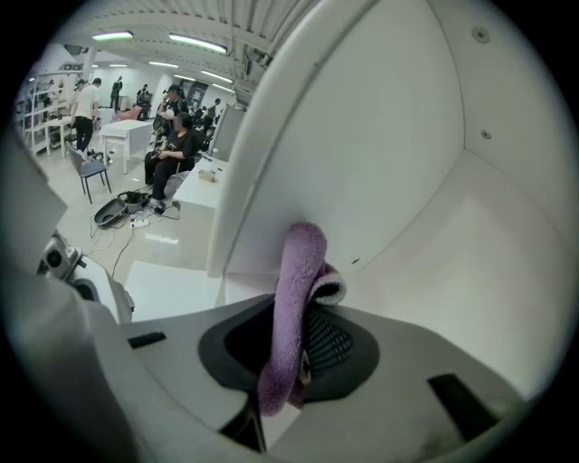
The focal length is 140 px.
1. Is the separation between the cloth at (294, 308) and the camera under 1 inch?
no
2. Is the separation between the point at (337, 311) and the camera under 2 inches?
no
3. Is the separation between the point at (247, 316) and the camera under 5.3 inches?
yes
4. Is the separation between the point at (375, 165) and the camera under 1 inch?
no
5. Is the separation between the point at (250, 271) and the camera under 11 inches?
yes
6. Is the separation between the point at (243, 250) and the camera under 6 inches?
yes
